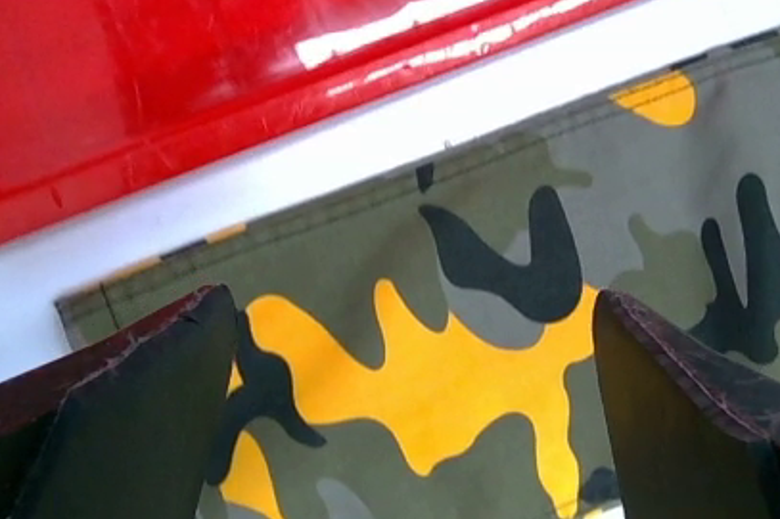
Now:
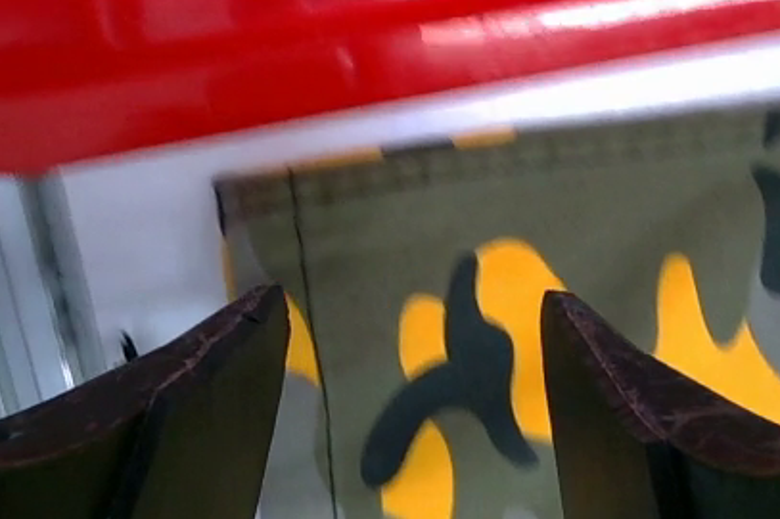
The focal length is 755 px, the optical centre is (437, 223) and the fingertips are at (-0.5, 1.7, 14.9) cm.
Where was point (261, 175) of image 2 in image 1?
[83, 291]
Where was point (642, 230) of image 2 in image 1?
[355, 268]
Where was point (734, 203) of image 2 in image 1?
[411, 235]
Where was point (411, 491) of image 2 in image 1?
[241, 482]
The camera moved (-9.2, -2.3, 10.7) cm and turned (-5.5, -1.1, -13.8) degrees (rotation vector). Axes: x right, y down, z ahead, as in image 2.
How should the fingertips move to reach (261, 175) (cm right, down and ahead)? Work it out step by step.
In image 1: (83, 291)
Lens distortion: small
Without the rotation = (83, 291) rotated by (5.5, 1.1, 13.8) degrees = (103, 135)
Shift in x = 103 − 261 = -158 px
Pixels from centre = 103 − 437 = -334 px
Depth = (focal length × move right − pixels from centre × move ahead) / shift = (755 × (-9.2) − (-334) × 10.7) / (-158) = (-6946 − (-3573.8)) / (-158) = -3372.2 / (-158) = 21.3 cm
Right of the camera = (x − centre x) × depth / focal length = (261 − 437) × 21.3 / 755 = -5.0 cm
Down from the camera = (y − centre y) × depth / focal length = (175 − 223) × 21.3 / 755 = -1.4 cm
Offset = (right, down, depth) − fingertips = (-5.0, -1.4, 21.3) − (-0.5, 1.7, 14.9) = (-4.5, -3.1, 6.4) cm
Between the fingers? no
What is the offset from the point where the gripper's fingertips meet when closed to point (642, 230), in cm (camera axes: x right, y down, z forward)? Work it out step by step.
In image 1: (355, 268)
Lens distortion: small
Without the rotation = (355, 268) rotated by (5.5, 1.1, 13.8) degrees = (370, 177)
Shift in x = 370 − 642 = -272 px
Pixels from centre = 370 − 437 = -67 px
Depth = (focal length × move right − pixels from centre × move ahead) / shift = (755 × (-9.2) − (-67) × 10.7) / (-272) = (-6946 − (-716.9)) / (-272) = -6229.1 / (-272) = 22.9 cm
Right of the camera = (x − centre x) × depth / focal length = (642 − 437) × 22.9 / 755 = 6.2 cm
Down from the camera = (y − centre y) × depth / focal length = (230 − 223) × 22.9 / 755 = 0.2 cm
Offset = (right, down, depth) − fingertips = (6.2, 0.2, 22.9) − (-0.5, 1.7, 14.9) = (6.7, -1.5, 8.0) cm
Between the fingers? no
